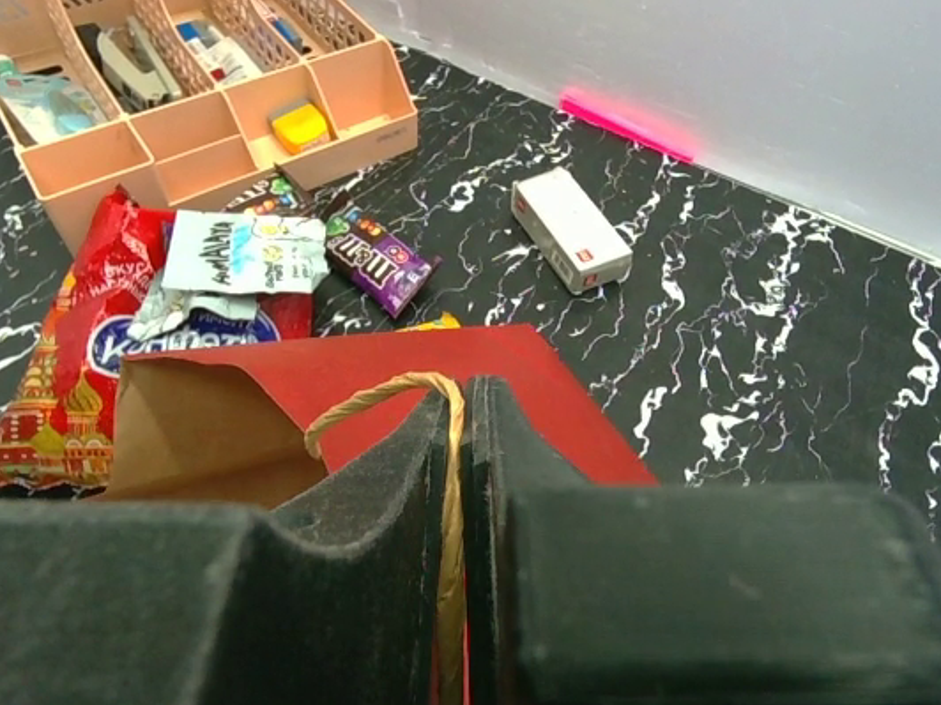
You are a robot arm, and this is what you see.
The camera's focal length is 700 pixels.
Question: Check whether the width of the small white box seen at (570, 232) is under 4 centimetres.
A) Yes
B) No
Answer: B)

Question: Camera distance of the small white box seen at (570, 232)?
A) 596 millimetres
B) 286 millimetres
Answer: A)

